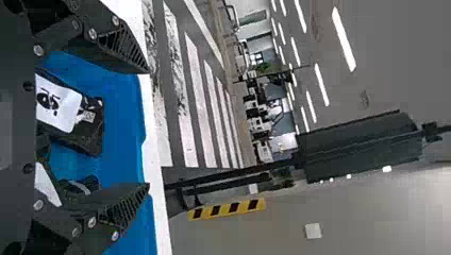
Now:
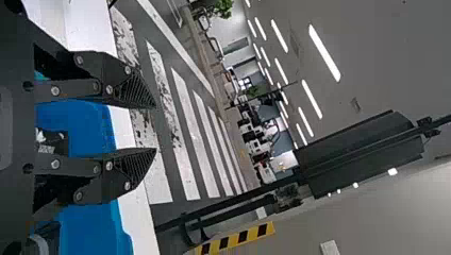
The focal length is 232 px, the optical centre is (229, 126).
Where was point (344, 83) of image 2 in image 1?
[357, 75]
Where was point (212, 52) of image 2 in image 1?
[227, 21]
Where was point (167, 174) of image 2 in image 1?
[170, 140]
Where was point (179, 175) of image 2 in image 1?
[181, 143]
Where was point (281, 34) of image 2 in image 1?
[302, 12]
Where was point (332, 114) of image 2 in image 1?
[339, 103]
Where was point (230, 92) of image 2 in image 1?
[240, 66]
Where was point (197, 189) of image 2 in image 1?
[196, 158]
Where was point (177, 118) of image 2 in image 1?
[185, 86]
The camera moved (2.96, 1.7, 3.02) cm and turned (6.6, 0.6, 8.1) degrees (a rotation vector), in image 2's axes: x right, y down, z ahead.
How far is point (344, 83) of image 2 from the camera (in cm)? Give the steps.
Same point in image 1: (357, 75)
Lens distortion: small
Corrected for the turn = (357, 75) rotated by (-6.6, -0.6, -8.1) degrees = (345, 86)
Shift in y = 86 - 83 = 3 px, too small to triangulate
Depth ≈ 420.3 cm
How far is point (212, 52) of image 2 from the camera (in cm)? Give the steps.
Same point in image 1: (227, 21)
Lens distortion: small
Corrected for the turn = (227, 21) rotated by (-6.6, -0.6, -8.1) degrees = (212, 53)
Shift in y = 53 - 52 = 1 px, too small to triangulate
Depth ≈ 766.1 cm
